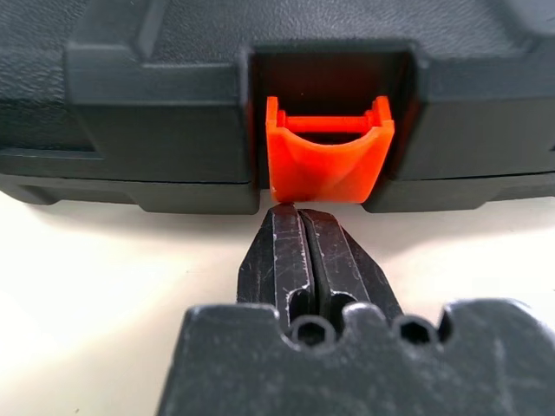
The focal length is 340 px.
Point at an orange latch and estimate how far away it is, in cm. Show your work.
Pixel: (329, 160)
Edge pixels: (267, 149), (388, 149)
Size in pixels = 388 - 267 = 121 px
Physical size ≈ 2.5 cm
Depth = focal length · physical size / size in pixels = 340 · 2.5 / 121 = 7.0 cm
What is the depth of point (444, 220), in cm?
11.1
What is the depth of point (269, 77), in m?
0.069
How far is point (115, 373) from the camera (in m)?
0.093
